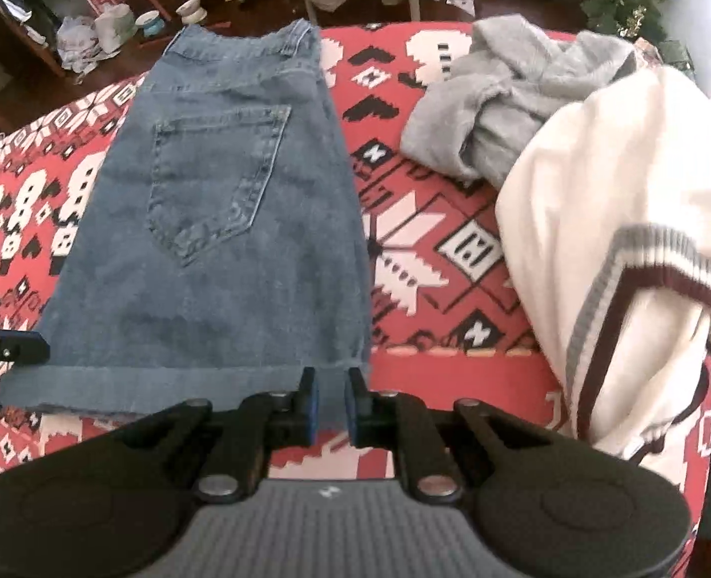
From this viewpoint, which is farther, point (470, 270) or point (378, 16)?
point (378, 16)

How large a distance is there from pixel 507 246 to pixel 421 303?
0.063m

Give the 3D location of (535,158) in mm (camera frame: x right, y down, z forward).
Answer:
(106, -75, 191)

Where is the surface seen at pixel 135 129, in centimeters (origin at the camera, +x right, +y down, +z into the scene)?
(-19.4, -14.4, 26.9)

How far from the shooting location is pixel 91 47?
1.313m

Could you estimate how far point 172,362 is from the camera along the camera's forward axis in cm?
22.3

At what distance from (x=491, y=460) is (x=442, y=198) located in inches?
8.09

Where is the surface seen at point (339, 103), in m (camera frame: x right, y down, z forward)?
(-0.011, -0.154, 0.283)

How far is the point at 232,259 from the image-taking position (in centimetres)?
23.8

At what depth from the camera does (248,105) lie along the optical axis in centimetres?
26.6

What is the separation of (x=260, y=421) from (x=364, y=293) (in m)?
0.146

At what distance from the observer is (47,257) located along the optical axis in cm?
28.8

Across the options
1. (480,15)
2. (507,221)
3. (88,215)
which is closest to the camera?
(507,221)

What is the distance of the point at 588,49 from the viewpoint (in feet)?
0.593

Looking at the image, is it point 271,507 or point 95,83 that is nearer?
point 271,507

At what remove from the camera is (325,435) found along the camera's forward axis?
0.207m

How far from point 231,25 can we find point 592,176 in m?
1.565

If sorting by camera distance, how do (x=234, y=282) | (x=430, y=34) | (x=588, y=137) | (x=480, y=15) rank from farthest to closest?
(x=480, y=15), (x=430, y=34), (x=234, y=282), (x=588, y=137)

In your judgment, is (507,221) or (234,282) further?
(234,282)

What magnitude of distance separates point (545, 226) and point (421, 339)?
96mm

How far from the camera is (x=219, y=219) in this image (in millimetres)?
248

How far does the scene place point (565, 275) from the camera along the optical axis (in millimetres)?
166

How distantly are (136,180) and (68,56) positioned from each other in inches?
81.94
